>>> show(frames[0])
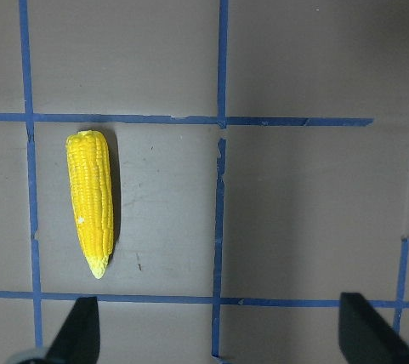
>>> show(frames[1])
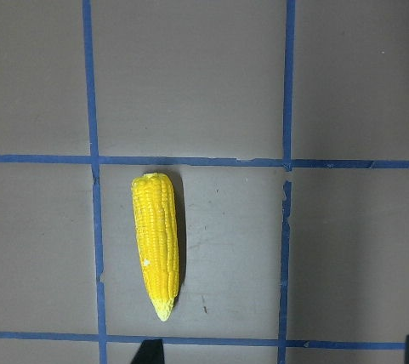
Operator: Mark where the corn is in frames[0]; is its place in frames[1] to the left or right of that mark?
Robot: Right
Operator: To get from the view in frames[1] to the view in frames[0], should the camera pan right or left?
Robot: Right
